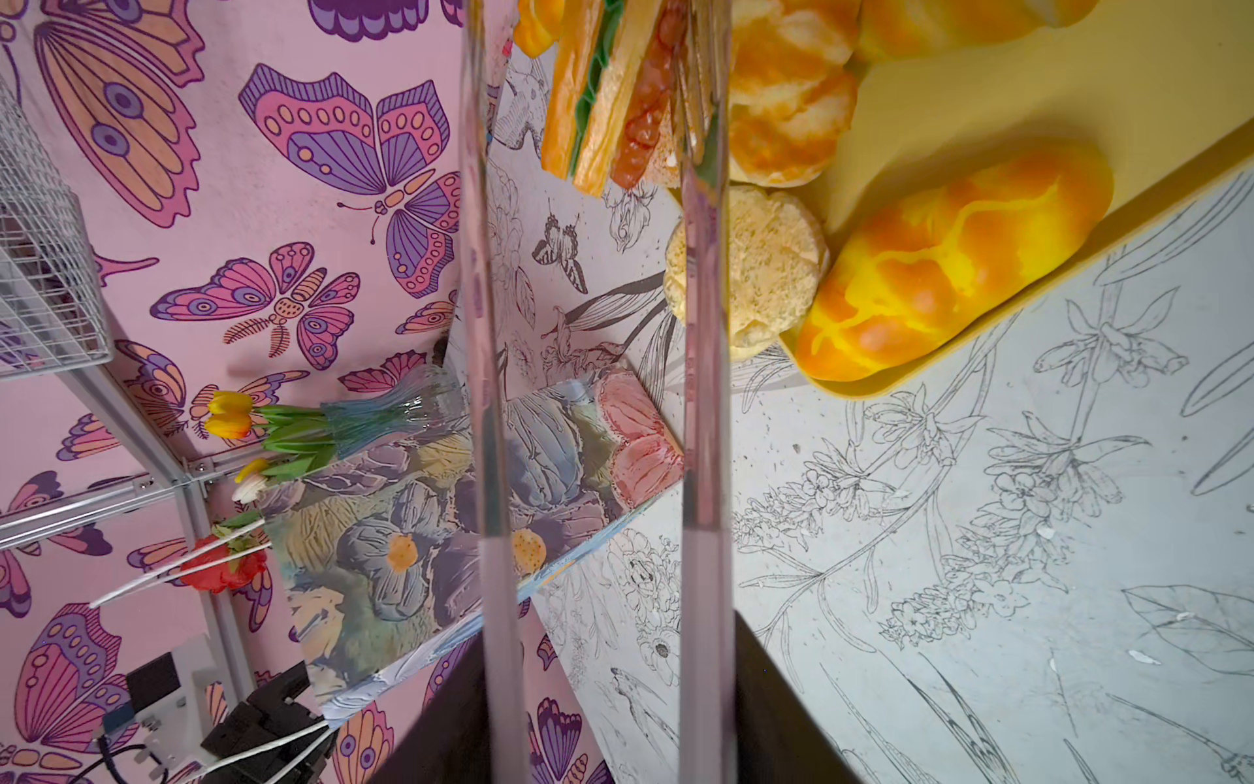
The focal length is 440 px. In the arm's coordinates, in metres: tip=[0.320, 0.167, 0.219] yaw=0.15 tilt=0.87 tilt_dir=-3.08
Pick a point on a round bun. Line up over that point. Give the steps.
Round bun: at (781, 259)
Spot straight below the gripper: (942, 383)
Gap right in the image ≈ -0.067 m
Gap up in the image ≈ 0.054 m
Image right, in the arm's axes = (cos(yaw), sin(yaw)) = (cos(0.15), sin(0.15)) = (0.989, 0.149)
Image up, in the arm's axes = (-sin(yaw), cos(yaw)) = (-0.149, 0.989)
Move = gap right · image right + gap up · image up = -0.067 · (0.989, 0.149) + 0.054 · (-0.149, 0.989) = (-0.074, 0.043) m
Target = tip + move = (0.320, 0.167) + (-0.074, 0.043) = (0.246, 0.210) m
Distance to move = √((-0.074)² + 0.043²) = 0.086 m
Lined up before moving (within 0.02 m)? 0.086 ≥ 0.02, so no
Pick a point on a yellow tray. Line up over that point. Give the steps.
Yellow tray: at (1094, 99)
Spot straight below the gripper: (942, 383)
Gap right in the image ≈ 0.022 m
Gap up in the image ≈ 0.111 m
Image right, in the arm's axes = (cos(yaw), sin(yaw)) = (cos(0.15), sin(0.15)) = (0.989, 0.149)
Image up, in the arm's axes = (-sin(yaw), cos(yaw)) = (-0.149, 0.989)
Move = gap right · image right + gap up · image up = 0.022 · (0.989, 0.149) + 0.111 · (-0.149, 0.989) = (0.005, 0.113) m
Target = tip + move = (0.320, 0.167) + (0.005, 0.113) = (0.325, 0.280) m
Distance to move = √(0.005² + 0.113²) = 0.113 m
Lined up before moving (within 0.02 m)? 0.113 ≥ 0.02, so no
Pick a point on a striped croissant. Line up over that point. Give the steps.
Striped croissant: at (908, 28)
Spot straight below the gripper: (942, 383)
Gap right in the image ≈ -0.033 m
Gap up in the image ≈ 0.136 m
Image right, in the arm's axes = (cos(yaw), sin(yaw)) = (cos(0.15), sin(0.15)) = (0.989, 0.149)
Image up, in the arm's axes = (-sin(yaw), cos(yaw)) = (-0.149, 0.989)
Move = gap right · image right + gap up · image up = -0.033 · (0.989, 0.149) + 0.136 · (-0.149, 0.989) = (-0.053, 0.130) m
Target = tip + move = (0.320, 0.167) + (-0.053, 0.130) = (0.267, 0.297) m
Distance to move = √((-0.053)² + 0.130²) = 0.140 m
Lined up before moving (within 0.02 m)? 0.140 ≥ 0.02, so no
